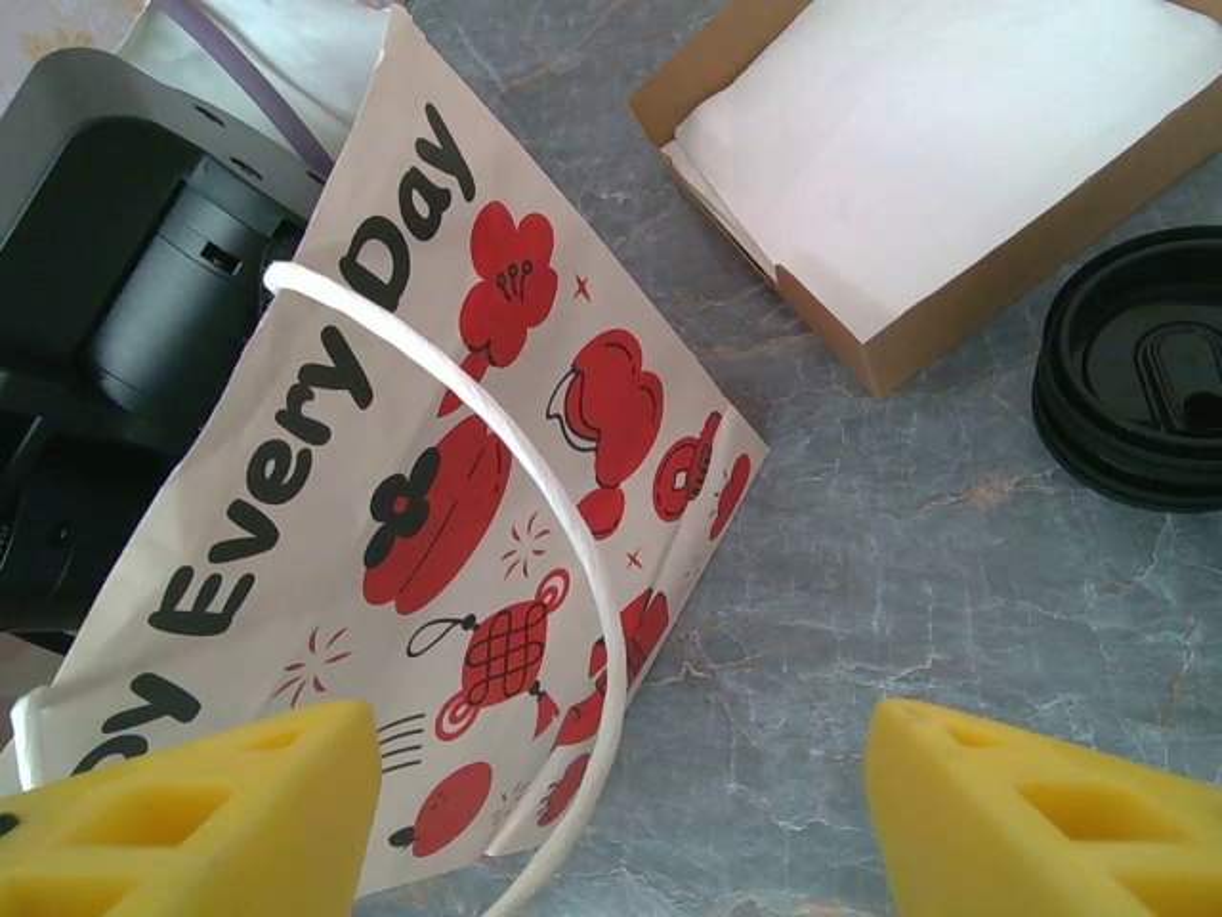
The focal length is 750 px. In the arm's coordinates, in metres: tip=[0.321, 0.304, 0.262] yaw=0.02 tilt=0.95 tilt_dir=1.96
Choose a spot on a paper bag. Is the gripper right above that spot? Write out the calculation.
Paper bag: pixel (346, 543)
Going straight down, the gripper lands at: (897, 760)
Gap right in the image ≈ -0.084 m
Gap up in the image ≈ 0.044 m
Image right, in the arm's axes = (cos(yaw), sin(yaw)) = (cos(0.02), sin(0.02)) = (1.000, 0.020)
Image up, in the arm's axes = (-sin(yaw), cos(yaw)) = (-0.020, 1.000)
Move = gap right × image right + gap up × image up = -0.084 × (1.000, 0.020) + 0.044 × (-0.020, 1.000) = (-0.085, 0.042) m
Target = tip + move = (0.321, 0.304) + (-0.085, 0.042) = (0.236, 0.346) m
Length of the move = √((-0.085)² + 0.042²) = 0.095 m
Lined up (within 0.02 m)? 0.095 ≥ 0.02, so no
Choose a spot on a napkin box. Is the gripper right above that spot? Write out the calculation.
Napkin box: pixel (736, 37)
Going straight down, the gripper lands at: (897, 760)
Gap right in the image ≈ -0.025 m
Gap up in the image ≈ 0.366 m
Image right, in the arm's axes = (cos(yaw), sin(yaw)) = (cos(0.02), sin(0.02)) = (1.000, 0.020)
Image up, in the arm's axes = (-sin(yaw), cos(yaw)) = (-0.020, 1.000)
Move = gap right × image right + gap up × image up = -0.025 × (1.000, 0.020) + 0.366 × (-0.020, 1.000) = (-0.032, 0.365) m
Target = tip + move = (0.321, 0.304) + (-0.032, 0.365) = (0.289, 0.669) m
Length of the move = √((-0.032)² + 0.365²) = 0.366 m
Lined up (within 0.02 m)? 0.366 ≥ 0.02, so no
